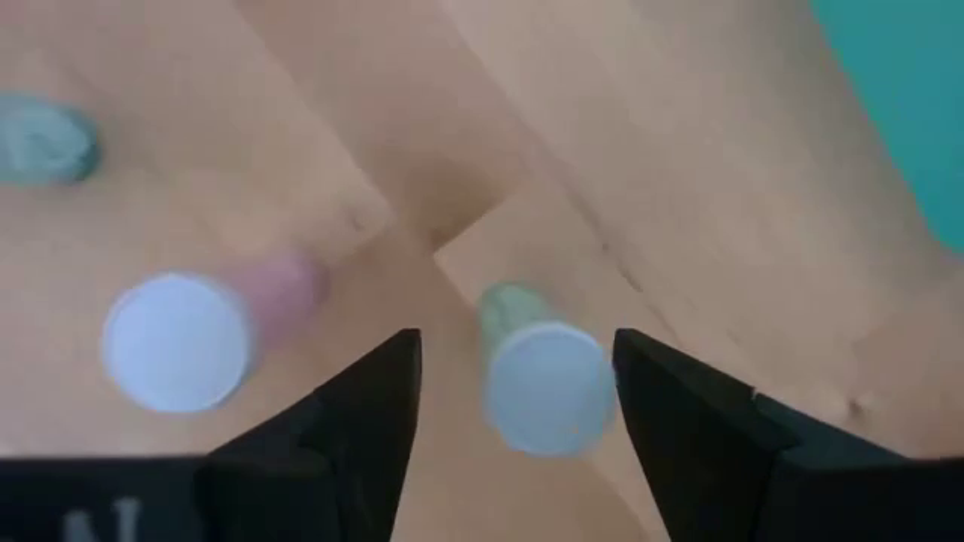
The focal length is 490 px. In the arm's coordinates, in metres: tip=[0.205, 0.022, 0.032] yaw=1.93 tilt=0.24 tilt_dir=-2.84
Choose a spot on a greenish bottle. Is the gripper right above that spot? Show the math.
Greenish bottle: at (546, 390)
Spot straight below the gripper: (528, 355)
Error right in the image ≈ 0.001 m
Error up in the image ≈ 0.000 m
Image right, in the arm's axes = (cos(yaw), sin(yaw)) = (cos(1.93), sin(1.93)) = (-0.352, 0.936)
Image up, in the arm's axes = (-sin(yaw), cos(yaw)) = (-0.936, -0.352)
Move = error right × image right + error up × image up = 0.001 × (-0.352, 0.936) + 0.000 × (-0.936, -0.352) = (0.000, 0.001) m
New position = tip + move = (0.205, 0.022) + (0.000, 0.001) = (0.205, 0.023) m
Length of the move = √(0.000² + 0.001²) = 0.001 m
Lined up (within 0.02 m)? 0.001 < 0.02, so yes
